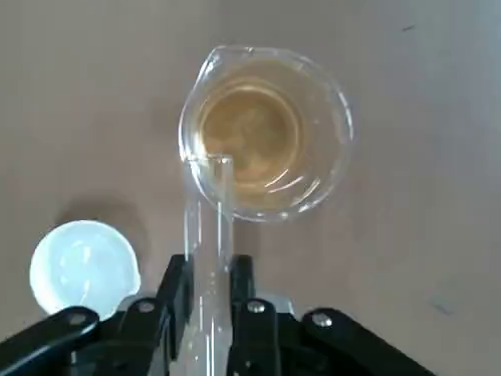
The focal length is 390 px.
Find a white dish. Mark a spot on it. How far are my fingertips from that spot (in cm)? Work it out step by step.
Where the fingertips would meet: pixel (213, 275), depth ≈ 15.6 cm
White dish: pixel (83, 267), depth ≈ 24.6 cm
Ahead = object depth − fingertip depth = 24.6 − 15.6 = 9.0 cm
Right of the fingertips ≈ -8.7 cm
Down from the fingertips ≈ 2.5 cm
Straight-line distance = √(ahead² + right² + down²) = √(9.0² + (-8.7)² + 2.5²) = 12.8 cm
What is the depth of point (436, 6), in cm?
27.7
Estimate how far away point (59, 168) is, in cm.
26.3
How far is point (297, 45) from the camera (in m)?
0.271
